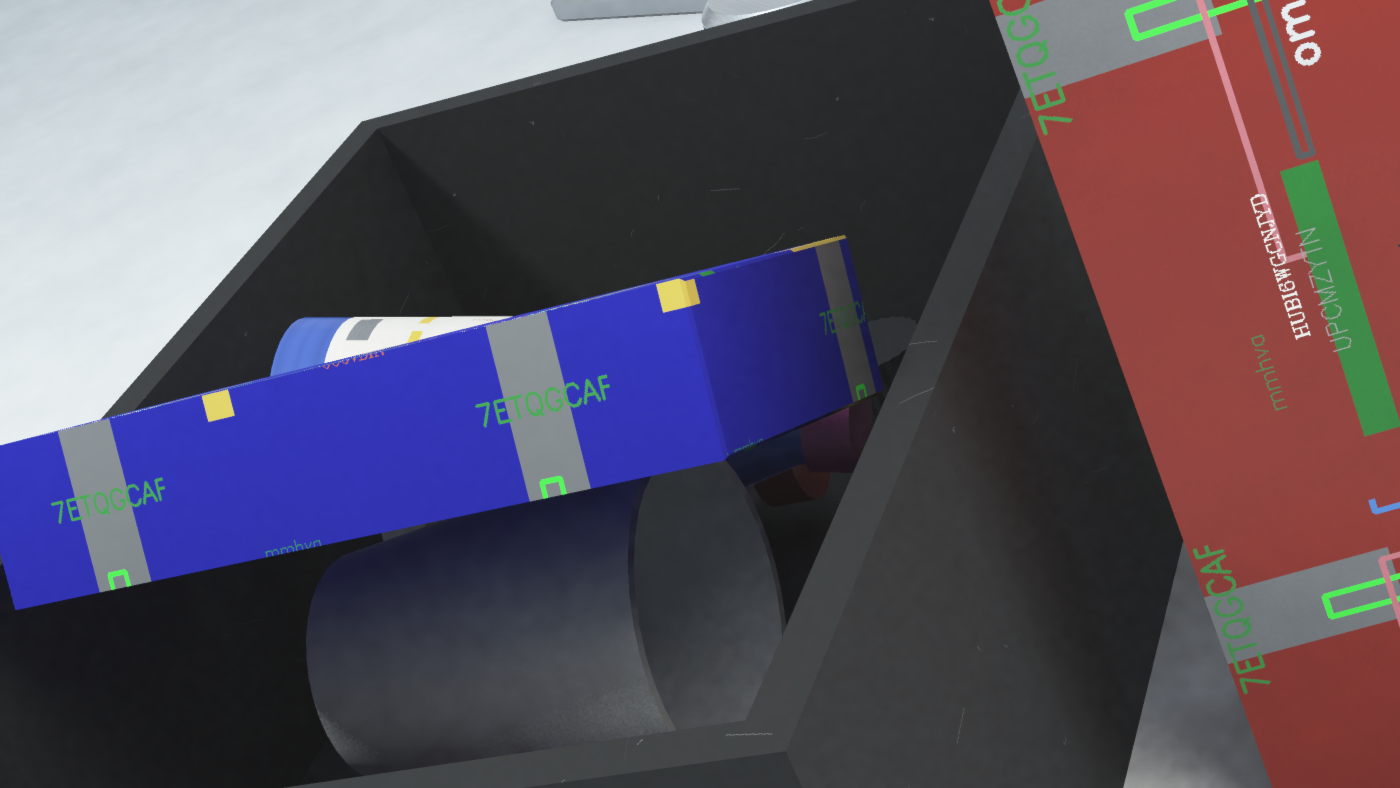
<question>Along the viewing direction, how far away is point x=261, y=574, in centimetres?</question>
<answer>76.4</answer>
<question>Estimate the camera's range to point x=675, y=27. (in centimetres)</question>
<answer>125.0</answer>
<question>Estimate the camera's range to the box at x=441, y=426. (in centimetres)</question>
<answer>58.5</answer>
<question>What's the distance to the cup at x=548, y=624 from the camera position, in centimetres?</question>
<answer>64.2</answer>
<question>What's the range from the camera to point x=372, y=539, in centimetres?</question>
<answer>81.8</answer>
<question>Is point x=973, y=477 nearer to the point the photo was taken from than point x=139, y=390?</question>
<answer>yes</answer>
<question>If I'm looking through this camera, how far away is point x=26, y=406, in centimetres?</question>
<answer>113.5</answer>
